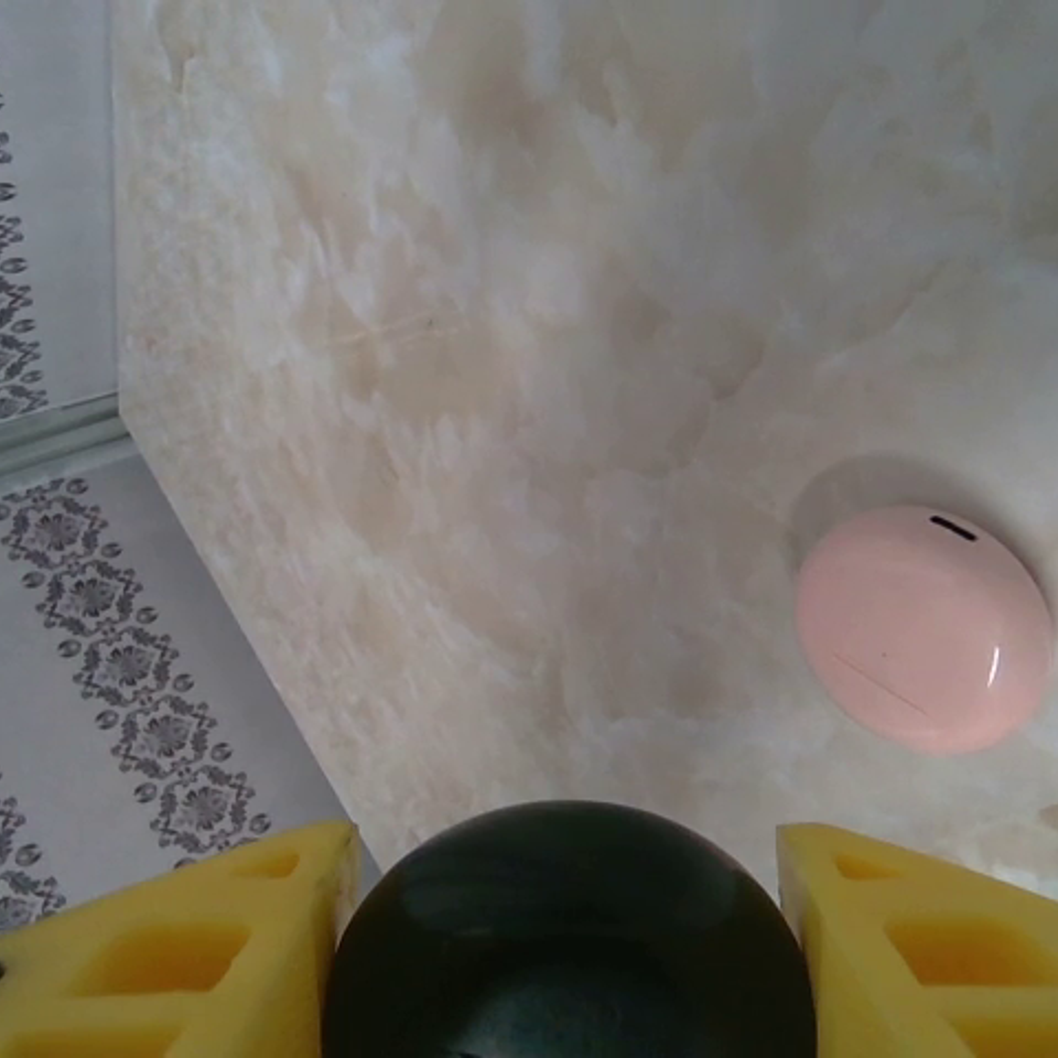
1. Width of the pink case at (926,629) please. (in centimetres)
~4.9 cm.
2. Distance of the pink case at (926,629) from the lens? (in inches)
~6.1 in.
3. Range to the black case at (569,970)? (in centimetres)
~7.2 cm.
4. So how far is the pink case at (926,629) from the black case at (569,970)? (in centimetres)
~10.8 cm.
